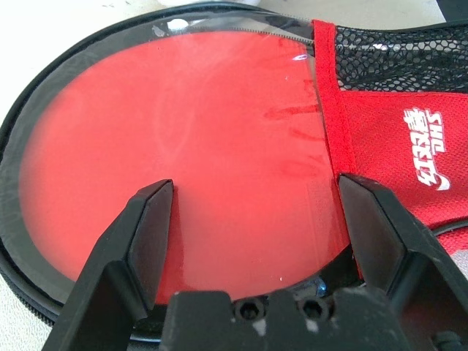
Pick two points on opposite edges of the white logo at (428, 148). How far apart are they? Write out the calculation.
Actual span ≈ 1.4 cm
Edge pixels: (412, 150), (444, 147)
Span in pixels = √((444 − 412)² + (150 − 147)²) = 32 px
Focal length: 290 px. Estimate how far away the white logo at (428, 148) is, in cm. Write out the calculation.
Distance = focal length × actual span / span in pixels = 290 × 1.4 / 32 = 12.7 cm
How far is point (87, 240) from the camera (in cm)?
12.0
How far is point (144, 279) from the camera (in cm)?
8.5
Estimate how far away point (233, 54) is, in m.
0.169
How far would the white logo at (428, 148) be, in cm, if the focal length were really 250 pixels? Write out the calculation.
Distance = focal length × actual span / span in pixels = 250 × 1.4 / 32 = 10.9 cm
